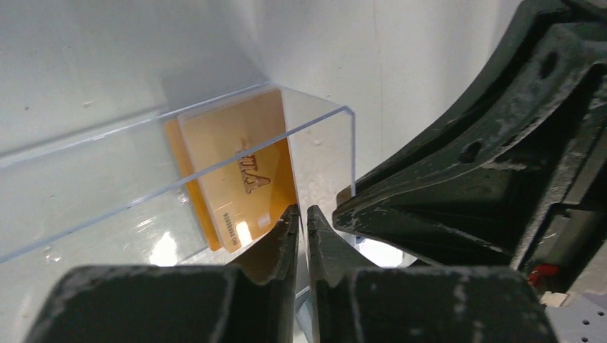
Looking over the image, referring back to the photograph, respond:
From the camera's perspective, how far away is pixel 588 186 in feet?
0.299

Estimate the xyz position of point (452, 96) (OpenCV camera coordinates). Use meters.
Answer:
(0.144, -0.074, 0.302)

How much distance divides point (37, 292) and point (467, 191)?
0.194m

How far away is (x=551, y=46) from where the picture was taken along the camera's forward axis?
0.085 meters

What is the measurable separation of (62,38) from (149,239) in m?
0.101

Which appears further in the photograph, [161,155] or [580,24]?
[161,155]

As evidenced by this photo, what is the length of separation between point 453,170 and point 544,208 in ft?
0.097

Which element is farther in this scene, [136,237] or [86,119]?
[136,237]

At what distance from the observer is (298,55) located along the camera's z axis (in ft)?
0.577

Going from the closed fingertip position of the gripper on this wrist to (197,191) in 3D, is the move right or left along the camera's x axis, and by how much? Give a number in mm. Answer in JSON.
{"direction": "left", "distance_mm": 56}

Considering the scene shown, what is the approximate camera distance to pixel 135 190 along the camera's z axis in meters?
0.150

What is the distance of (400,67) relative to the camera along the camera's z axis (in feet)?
0.773

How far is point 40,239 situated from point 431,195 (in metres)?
0.169

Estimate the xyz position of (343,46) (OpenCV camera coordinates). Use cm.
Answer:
(2.4, -7.9, 19.3)

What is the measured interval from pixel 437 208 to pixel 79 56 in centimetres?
15.5

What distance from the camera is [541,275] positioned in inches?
4.54

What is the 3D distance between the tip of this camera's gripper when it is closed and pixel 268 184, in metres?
0.033

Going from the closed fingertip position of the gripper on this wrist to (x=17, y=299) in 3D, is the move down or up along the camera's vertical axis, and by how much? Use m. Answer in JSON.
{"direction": "down", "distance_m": 0.038}

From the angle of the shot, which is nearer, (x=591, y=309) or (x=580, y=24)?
(x=580, y=24)

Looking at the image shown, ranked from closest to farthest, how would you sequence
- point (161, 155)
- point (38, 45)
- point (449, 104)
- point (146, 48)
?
point (38, 45) → point (146, 48) → point (161, 155) → point (449, 104)

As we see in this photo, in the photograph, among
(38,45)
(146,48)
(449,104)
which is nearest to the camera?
(38,45)

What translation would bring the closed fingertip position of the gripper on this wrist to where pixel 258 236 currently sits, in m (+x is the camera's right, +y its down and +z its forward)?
(-0.027, 0.020, 0.037)

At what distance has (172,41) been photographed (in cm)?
13.4

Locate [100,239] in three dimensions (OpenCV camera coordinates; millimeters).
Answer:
(-100, 33, 149)

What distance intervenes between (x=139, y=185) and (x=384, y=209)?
11.8 cm

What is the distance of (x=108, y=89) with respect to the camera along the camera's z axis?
0.413ft

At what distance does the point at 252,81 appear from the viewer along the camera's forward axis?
16.5 centimetres
